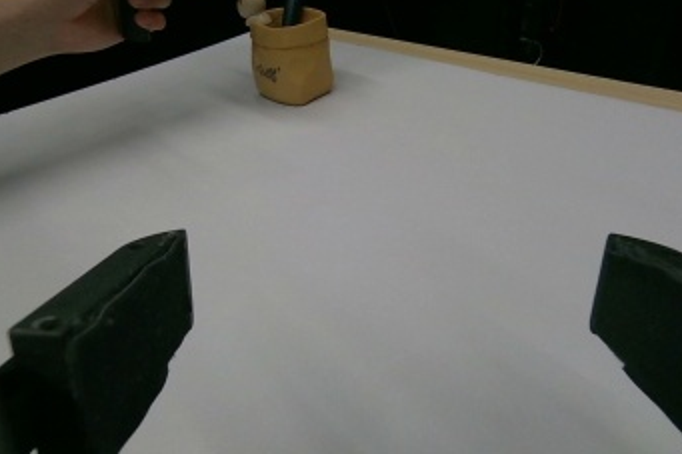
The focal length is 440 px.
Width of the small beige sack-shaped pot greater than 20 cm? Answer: No
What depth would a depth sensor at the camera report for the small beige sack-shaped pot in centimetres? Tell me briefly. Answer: Somewhere near 40.1 cm.
